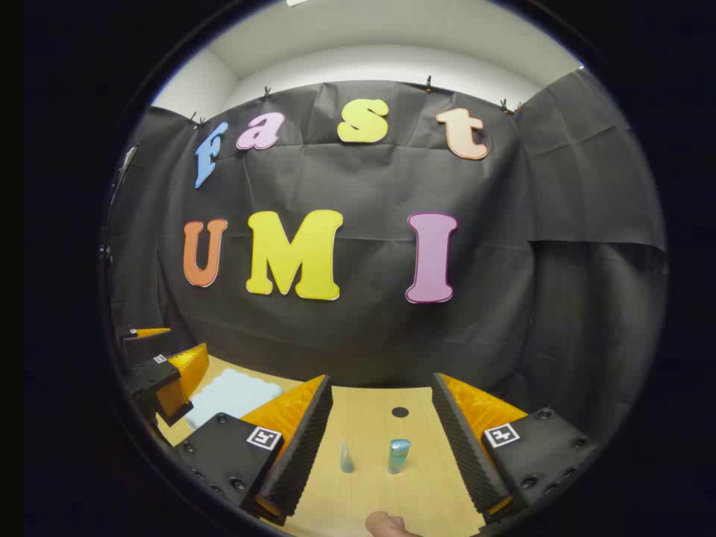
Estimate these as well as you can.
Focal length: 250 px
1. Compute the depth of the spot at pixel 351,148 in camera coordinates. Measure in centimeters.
About 79.8 centimeters
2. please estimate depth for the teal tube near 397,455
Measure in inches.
About 13.4 inches
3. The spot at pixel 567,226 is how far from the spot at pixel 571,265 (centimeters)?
About 15.6 centimeters
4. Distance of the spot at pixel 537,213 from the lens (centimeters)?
About 75.4 centimeters
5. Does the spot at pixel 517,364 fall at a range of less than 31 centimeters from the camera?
No
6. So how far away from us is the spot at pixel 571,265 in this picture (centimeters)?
About 61.5 centimeters
